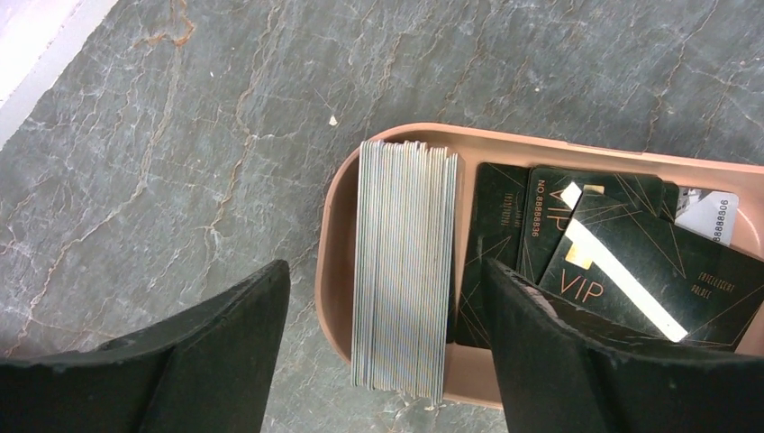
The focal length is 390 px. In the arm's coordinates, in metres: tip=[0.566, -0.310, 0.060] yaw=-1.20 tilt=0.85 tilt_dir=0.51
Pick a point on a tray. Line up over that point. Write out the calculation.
Tray: at (334, 225)
Going straight down, the gripper lands at: (383, 266)
Error right in the picture ≈ -0.019 m
Error up in the picture ≈ 0.016 m
Picture right, in the arm's axes = (cos(yaw), sin(yaw)) = (cos(-1.20), sin(-1.20)) = (0.362, -0.932)
Picture up, in the arm's axes = (-sin(yaw), cos(yaw)) = (0.932, 0.362)
Move = error right × picture right + error up × picture up = -0.019 × (0.362, -0.932) + 0.016 × (0.932, 0.362) = (0.008, 0.024) m
Target = tip + move = (0.566, -0.310) + (0.008, 0.024) = (0.574, -0.286) m
Length of the move = √(0.008² + 0.024²) = 0.025 m
Lined up to begin with (within 0.02 m)? 0.025 ≥ 0.02, so no
